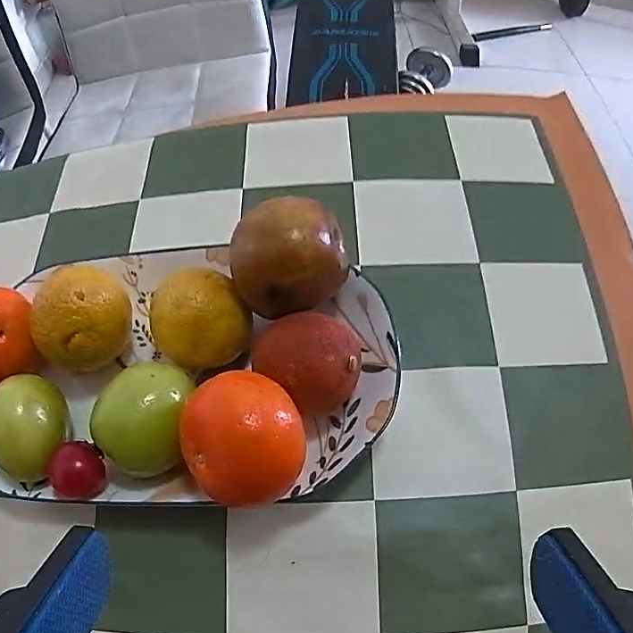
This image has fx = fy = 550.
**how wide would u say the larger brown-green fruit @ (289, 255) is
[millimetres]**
The larger brown-green fruit @ (289, 255): about 60 mm.

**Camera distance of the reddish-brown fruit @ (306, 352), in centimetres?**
It's roughly 26.6 cm from the lens.

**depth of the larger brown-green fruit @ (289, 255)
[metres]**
Looks like 0.269 m.

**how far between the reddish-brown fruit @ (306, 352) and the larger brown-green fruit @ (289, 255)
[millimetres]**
approx 49 mm

